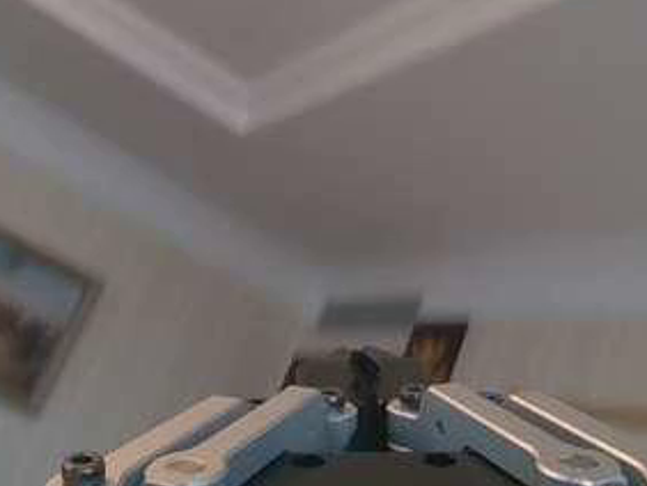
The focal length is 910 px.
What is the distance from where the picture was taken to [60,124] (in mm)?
3429

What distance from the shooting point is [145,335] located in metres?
3.648

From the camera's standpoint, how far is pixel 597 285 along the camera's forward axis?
2.725m

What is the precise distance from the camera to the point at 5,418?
324.1 centimetres

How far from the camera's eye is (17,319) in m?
3.323

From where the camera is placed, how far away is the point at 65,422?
3412 millimetres

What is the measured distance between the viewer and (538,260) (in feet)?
9.632

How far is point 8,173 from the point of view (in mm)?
3360

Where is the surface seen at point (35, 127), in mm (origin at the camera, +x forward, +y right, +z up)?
(3398, -1095, 443)

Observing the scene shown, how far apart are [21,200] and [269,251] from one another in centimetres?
109.1

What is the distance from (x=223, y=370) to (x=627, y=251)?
1.873 m

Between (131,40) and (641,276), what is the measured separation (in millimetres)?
1634

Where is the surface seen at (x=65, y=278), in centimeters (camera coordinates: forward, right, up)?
(344.0, -97.9, -13.1)

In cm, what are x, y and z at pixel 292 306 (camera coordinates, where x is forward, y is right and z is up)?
(404.5, -13.8, -27.3)

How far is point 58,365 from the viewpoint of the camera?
338.5 cm
